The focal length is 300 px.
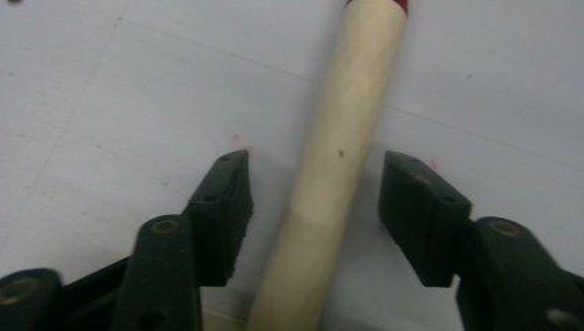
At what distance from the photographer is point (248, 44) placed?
0.122 m

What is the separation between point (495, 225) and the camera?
0.067 metres

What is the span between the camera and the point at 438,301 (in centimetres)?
10.7

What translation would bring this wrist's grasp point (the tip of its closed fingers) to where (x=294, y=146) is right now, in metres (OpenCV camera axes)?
(-0.008, -0.014, 0.002)

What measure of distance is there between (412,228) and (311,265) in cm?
2.8

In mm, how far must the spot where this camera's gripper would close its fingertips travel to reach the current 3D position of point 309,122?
24

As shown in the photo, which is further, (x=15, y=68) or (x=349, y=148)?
(x=15, y=68)

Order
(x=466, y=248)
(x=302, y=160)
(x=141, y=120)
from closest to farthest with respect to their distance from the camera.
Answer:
1. (x=466, y=248)
2. (x=302, y=160)
3. (x=141, y=120)

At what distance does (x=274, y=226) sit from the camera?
0.357 feet

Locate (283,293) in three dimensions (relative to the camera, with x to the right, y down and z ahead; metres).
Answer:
(-0.002, 0.035, 0.081)

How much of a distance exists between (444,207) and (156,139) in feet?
0.320

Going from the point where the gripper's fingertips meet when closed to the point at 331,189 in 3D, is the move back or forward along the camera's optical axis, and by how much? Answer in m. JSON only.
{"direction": "back", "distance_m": 0.025}

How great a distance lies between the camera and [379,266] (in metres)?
0.108

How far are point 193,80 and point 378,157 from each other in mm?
78

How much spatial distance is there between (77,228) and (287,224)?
76mm

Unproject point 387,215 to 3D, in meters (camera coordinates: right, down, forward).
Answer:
(0.029, 0.015, 0.089)

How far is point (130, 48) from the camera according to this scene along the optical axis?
0.387ft

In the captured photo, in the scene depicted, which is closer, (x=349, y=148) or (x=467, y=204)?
(x=467, y=204)

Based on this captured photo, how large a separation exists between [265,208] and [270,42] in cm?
6.8

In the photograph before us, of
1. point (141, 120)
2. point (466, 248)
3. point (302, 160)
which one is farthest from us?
point (141, 120)

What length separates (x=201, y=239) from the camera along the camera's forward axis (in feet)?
0.223

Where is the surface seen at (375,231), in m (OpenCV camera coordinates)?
(0.031, 0.024, 0.111)

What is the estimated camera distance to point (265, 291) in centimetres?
8.3

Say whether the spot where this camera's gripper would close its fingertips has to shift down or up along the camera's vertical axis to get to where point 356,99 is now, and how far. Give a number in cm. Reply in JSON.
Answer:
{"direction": "up", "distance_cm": 2.7}

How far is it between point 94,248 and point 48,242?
1.6 cm

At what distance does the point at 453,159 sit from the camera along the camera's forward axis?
0.387 feet

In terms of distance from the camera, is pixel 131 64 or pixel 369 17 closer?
pixel 369 17
